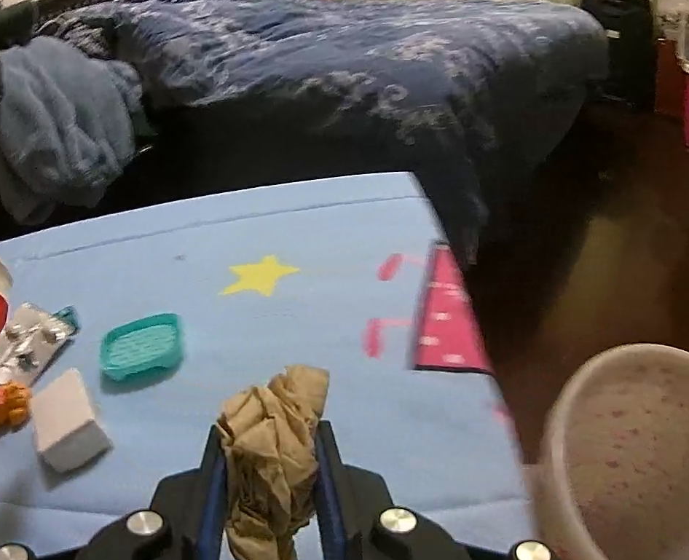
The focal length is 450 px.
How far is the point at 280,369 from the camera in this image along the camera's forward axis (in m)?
0.228

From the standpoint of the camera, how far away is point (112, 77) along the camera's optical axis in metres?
0.737

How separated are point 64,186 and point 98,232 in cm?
36.6

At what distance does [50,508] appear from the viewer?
0.529 ft

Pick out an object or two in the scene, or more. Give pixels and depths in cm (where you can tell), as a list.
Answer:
- teal soap dish [144, 346]: 23.7 cm
- pink ruler [445, 314]: 24.9 cm
- crumpled brown paper wad [271, 460]: 9.6 cm
- table [306, 247]: 32.0 cm
- white block [71, 422]: 17.9 cm
- white bucket [664, 481]

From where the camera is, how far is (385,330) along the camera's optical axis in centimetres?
24.4

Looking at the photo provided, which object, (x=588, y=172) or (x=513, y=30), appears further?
(x=588, y=172)

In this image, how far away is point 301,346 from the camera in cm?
24.1

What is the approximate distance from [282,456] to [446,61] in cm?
60.9

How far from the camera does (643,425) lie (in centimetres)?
34.3

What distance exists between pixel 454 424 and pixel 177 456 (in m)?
0.130

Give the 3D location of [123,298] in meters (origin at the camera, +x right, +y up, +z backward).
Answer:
(-0.160, -0.011, -0.297)

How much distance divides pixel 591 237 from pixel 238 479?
1.307m

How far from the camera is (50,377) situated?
0.236m

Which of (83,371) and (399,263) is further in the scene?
(399,263)

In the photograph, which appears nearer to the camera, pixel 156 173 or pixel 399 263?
pixel 399 263

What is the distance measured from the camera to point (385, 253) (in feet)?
1.001

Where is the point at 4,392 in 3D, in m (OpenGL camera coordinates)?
(-0.200, -0.064, -0.203)
